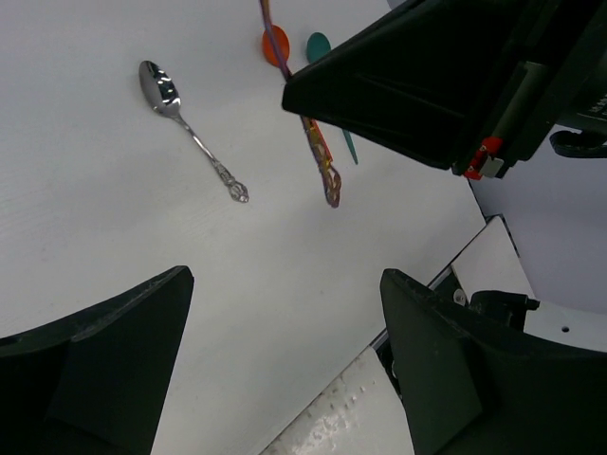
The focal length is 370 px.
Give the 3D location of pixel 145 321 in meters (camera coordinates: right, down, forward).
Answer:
(-0.044, 0.026, 0.106)

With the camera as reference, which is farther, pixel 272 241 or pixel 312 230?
pixel 312 230

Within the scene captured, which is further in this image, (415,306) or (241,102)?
(241,102)

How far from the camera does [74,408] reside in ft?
0.24

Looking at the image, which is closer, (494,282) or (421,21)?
(421,21)

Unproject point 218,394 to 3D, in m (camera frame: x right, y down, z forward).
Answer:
(-0.077, 0.154, 0.350)

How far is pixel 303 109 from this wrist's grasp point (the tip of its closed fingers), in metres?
0.07

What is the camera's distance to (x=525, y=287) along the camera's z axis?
68.8 centimetres

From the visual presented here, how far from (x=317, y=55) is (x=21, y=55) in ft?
1.03

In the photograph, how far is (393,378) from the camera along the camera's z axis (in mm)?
475

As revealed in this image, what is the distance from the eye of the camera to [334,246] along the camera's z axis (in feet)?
1.49

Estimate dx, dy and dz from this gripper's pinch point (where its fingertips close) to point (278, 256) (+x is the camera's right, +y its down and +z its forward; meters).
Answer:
(-0.018, 0.009, 0.259)

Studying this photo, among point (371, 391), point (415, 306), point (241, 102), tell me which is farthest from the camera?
point (371, 391)

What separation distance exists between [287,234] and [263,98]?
16.1cm

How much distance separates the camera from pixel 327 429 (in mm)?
408

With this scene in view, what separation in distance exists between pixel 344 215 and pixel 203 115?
20.6 cm

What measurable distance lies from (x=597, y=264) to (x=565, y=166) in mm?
179

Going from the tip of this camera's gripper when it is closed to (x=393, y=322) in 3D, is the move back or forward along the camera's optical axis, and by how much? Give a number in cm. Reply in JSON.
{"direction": "back", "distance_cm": 2.0}

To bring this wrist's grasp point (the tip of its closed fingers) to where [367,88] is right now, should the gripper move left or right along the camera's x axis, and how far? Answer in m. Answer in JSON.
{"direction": "right", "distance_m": 0.034}

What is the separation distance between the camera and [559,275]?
65.8 centimetres

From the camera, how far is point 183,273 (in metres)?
0.14

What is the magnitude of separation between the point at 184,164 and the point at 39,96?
0.13 meters

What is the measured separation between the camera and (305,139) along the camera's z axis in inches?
17.92

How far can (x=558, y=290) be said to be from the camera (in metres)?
0.67

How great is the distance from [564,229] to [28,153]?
2.429ft

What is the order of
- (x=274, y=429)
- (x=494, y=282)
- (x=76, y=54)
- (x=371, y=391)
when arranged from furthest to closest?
(x=494, y=282) → (x=371, y=391) → (x=274, y=429) → (x=76, y=54)

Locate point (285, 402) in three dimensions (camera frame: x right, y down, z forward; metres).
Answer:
(-0.016, 0.177, 0.386)
